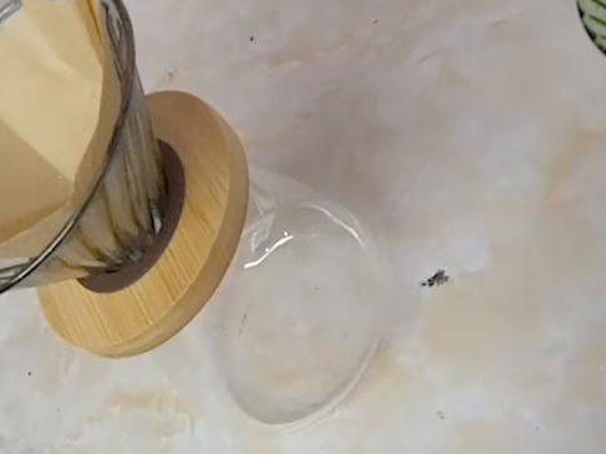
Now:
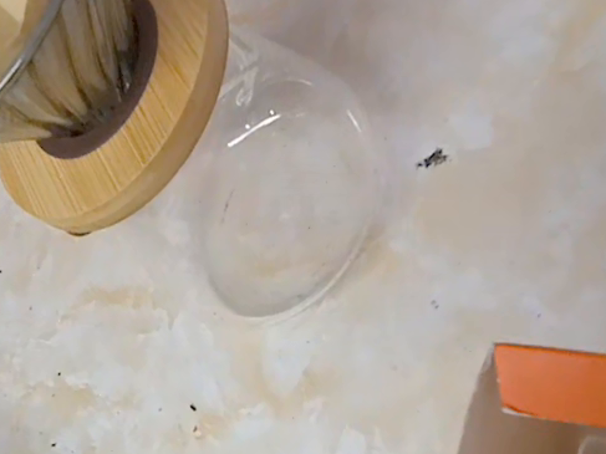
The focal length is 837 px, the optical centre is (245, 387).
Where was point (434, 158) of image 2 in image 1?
[437, 278]
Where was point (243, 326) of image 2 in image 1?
[261, 432]
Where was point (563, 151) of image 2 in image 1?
[555, 275]
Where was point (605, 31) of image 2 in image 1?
[590, 167]
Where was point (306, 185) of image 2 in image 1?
[319, 300]
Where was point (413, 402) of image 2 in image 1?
out of view
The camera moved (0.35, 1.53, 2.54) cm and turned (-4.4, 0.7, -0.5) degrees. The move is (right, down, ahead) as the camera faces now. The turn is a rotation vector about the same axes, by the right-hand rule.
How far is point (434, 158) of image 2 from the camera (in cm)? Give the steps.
Same point in image 1: (437, 278)
Lens distortion: small, but non-square pixels can throw off triangulation
Depth by eye ~ 34.5 cm
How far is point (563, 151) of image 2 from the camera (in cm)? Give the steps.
Same point in image 1: (555, 275)
Lens distortion: small, but non-square pixels can throw off triangulation
Depth by eye ~ 31.4 cm
